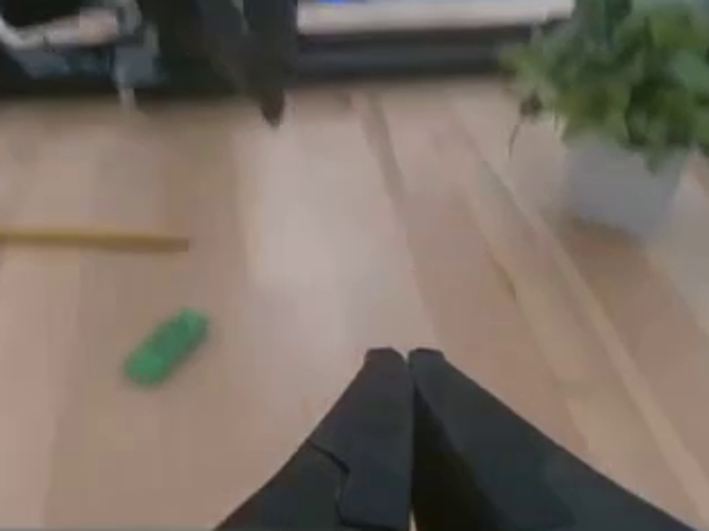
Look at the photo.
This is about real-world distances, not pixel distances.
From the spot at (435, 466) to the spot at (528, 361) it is 0.301 meters.
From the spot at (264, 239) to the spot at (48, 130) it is 0.213 meters.
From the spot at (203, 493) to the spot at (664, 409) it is 0.216 meters.
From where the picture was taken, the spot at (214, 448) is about 0.325 meters away.
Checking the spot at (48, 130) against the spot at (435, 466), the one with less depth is the spot at (435, 466).
